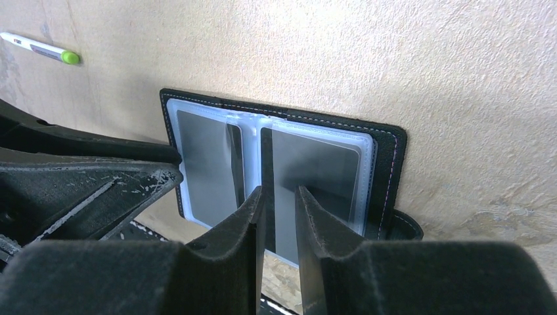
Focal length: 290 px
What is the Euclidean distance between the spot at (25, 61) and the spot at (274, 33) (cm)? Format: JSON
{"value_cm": 30}
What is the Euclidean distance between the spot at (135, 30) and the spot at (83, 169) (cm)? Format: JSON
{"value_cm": 10}
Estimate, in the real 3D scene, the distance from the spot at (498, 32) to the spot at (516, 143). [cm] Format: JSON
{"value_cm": 4}
